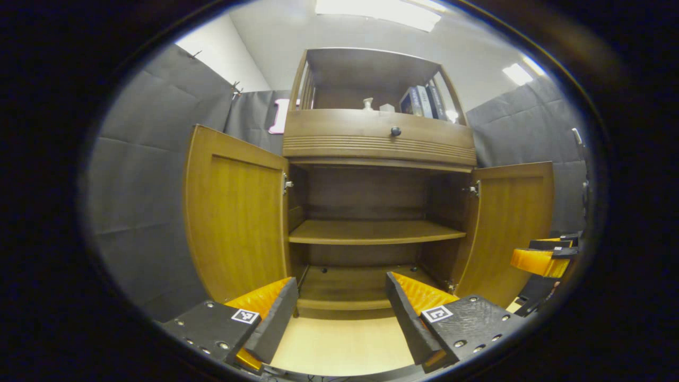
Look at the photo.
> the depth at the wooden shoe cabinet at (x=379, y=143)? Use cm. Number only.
42.6
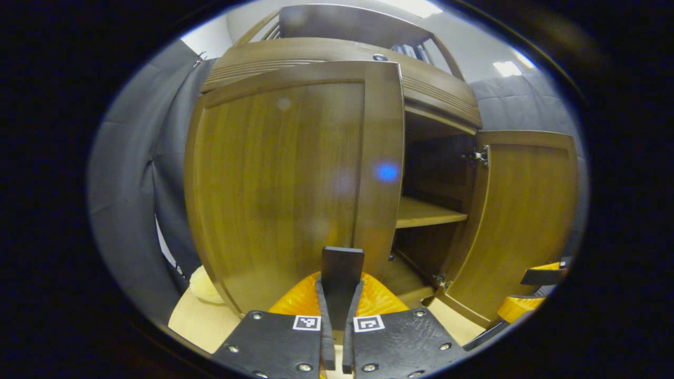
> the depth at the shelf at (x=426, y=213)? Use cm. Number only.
35.8
